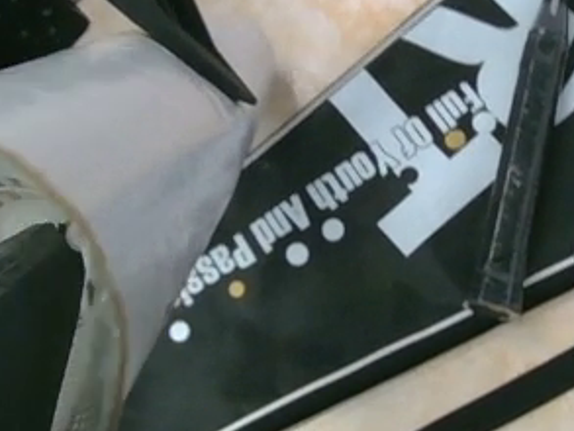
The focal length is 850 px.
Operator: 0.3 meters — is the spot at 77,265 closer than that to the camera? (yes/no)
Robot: Yes.
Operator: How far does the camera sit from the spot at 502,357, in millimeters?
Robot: Roughly 459 millimeters.
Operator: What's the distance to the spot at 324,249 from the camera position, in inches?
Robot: Roughly 18.9 inches.
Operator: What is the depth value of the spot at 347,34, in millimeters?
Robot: Roughly 522 millimeters.
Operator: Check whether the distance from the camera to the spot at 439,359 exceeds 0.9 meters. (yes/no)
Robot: No.
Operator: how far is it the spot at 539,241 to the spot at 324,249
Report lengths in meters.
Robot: Roughly 0.119 meters.
